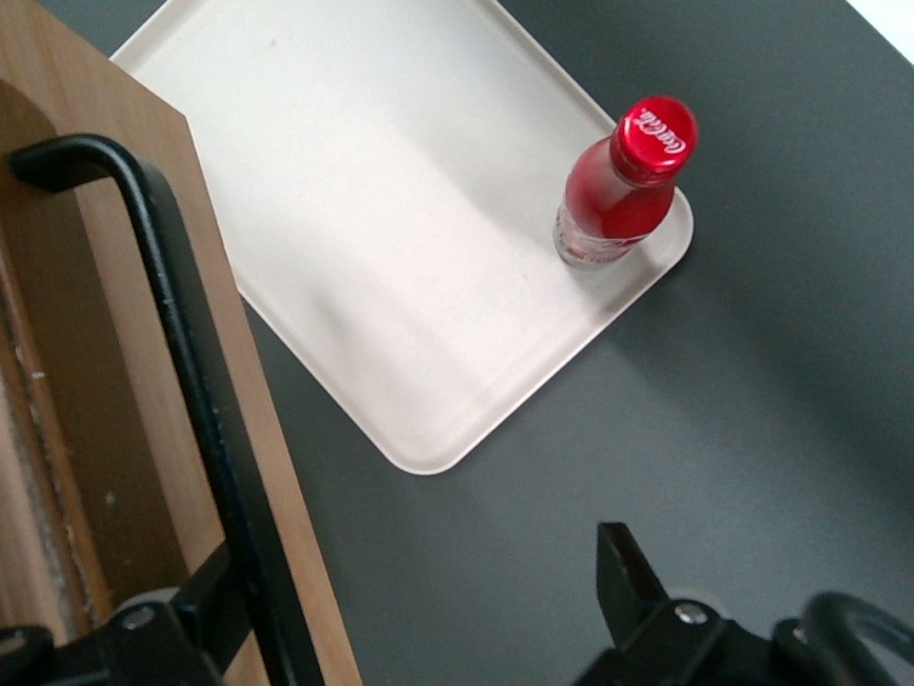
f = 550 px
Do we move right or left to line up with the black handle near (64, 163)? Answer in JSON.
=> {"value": "left"}
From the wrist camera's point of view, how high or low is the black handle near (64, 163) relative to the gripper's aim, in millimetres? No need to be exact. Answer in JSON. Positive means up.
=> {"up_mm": 97}
